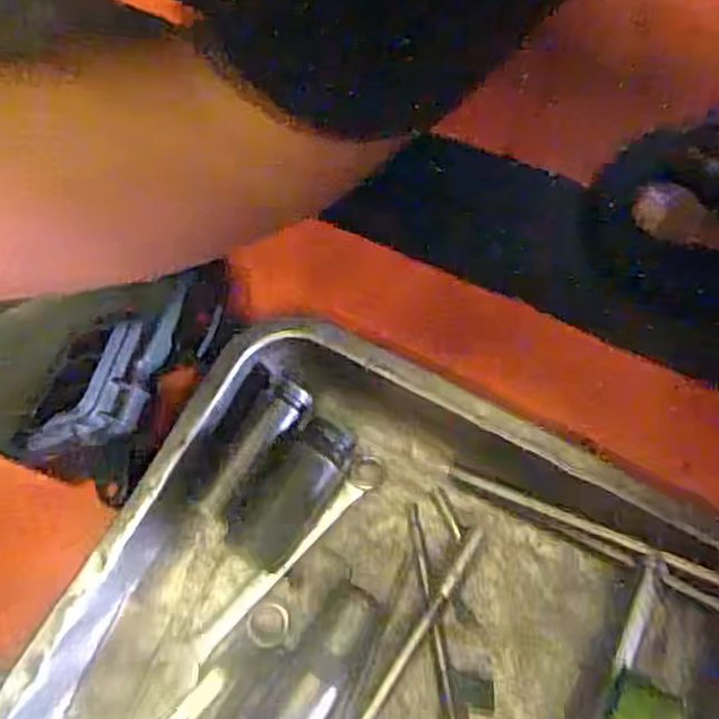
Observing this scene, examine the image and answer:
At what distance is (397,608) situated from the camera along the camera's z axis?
1.239ft

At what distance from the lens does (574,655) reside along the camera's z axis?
37.1 cm

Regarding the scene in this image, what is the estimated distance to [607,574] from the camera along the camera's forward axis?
14.81 inches

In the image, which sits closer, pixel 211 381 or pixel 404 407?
pixel 211 381

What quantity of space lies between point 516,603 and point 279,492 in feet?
0.435

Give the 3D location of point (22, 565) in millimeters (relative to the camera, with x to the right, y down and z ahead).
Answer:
(-187, 115, 411)

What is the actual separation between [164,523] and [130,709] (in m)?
0.089

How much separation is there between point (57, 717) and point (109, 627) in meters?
0.044

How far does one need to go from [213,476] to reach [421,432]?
0.113 m

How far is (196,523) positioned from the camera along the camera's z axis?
0.383m

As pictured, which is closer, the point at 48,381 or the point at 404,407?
the point at 48,381

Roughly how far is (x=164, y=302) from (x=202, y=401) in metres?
0.055

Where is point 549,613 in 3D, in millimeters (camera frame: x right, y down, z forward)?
(96, 129, 379)

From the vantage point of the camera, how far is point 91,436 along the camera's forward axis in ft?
1.183

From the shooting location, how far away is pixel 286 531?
0.374 m

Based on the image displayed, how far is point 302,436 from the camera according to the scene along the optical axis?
38.0 centimetres

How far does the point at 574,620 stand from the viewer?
1.234 ft

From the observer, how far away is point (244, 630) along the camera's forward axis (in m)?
0.366

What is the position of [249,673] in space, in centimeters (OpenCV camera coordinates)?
(-5.4, 15.3, 36.3)

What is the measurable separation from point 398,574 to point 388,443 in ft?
0.223
